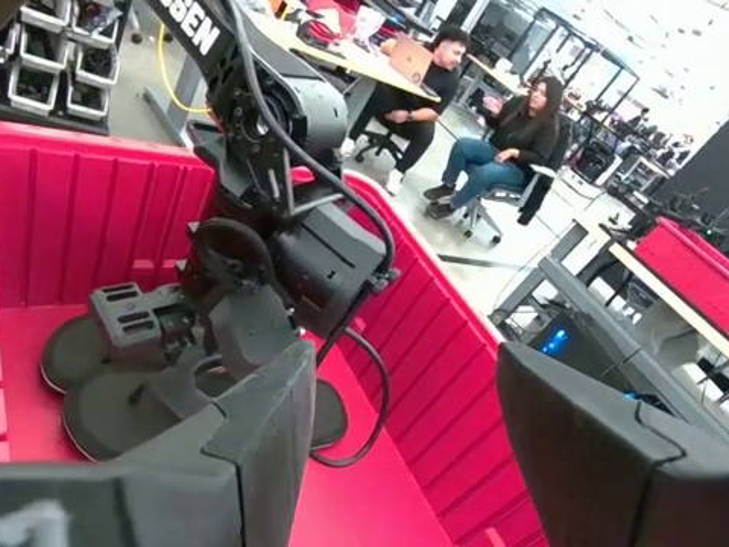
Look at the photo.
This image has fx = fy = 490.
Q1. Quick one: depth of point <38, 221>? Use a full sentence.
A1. Point <38, 221> has a depth from the camera of 44.5 cm.

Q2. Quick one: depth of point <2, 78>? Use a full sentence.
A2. Point <2, 78> has a depth from the camera of 188.6 cm.

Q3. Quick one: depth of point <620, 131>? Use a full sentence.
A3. Point <620, 131> has a depth from the camera of 459.1 cm.

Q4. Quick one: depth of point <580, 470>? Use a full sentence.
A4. Point <580, 470> has a depth from the camera of 7.3 cm.

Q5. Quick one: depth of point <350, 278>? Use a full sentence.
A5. Point <350, 278> has a depth from the camera of 31.3 cm.

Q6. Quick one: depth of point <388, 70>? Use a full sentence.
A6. Point <388, 70> has a depth from the camera of 295.4 cm.

